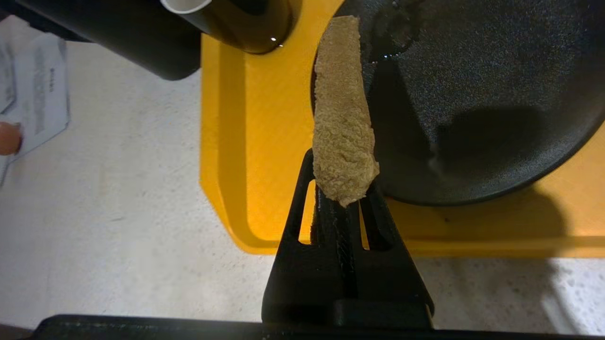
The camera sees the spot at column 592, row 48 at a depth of 18.2 centimeters.
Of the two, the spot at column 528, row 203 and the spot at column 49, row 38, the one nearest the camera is the spot at column 528, row 203.
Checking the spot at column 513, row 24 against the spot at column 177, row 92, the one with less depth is the spot at column 513, row 24.
